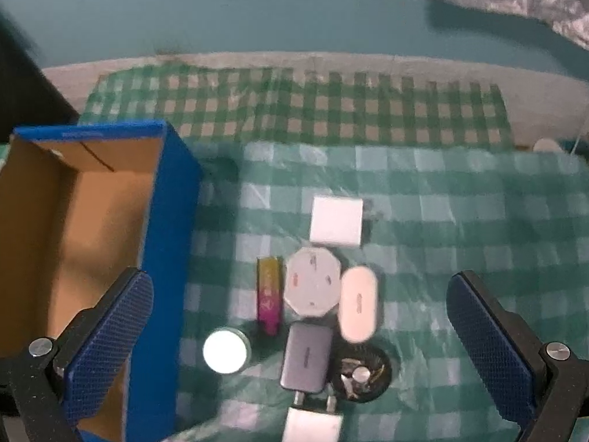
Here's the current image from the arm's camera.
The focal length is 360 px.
(1) To end up at the white oval case at [359, 303], should the round shiny-topped tin at [226, 351] be nudged left or right?
Solution: right
(2) The white octagonal plug adapter at [312, 284] won't move. To reach it, does the round shiny-topped tin at [226, 351] go up or down in the image?
Solution: up
(3) If the robot picked up the green checked cloth at [458, 203], which horizontal direction would it need to carry it to reach the white charger at [310, 435]?
Solution: left
(4) Is the white square block at [337, 222] narrow enough to fit between fingers with a 4 centimetres opening? Return a boolean.
Solution: False
(5) left or right: which way does the green checked cloth at [458, 203] go to reach the grey rectangular block at [307, 359]?
Solution: left
(6) Is the white octagonal plug adapter at [312, 284] down or up from the grey rectangular block at [307, 359], going by the image?
Solution: up
(7) Vertical direction only, in the image: which way is the white oval case at [359, 303] from the white charger at [310, 435], up or down?
Solution: up
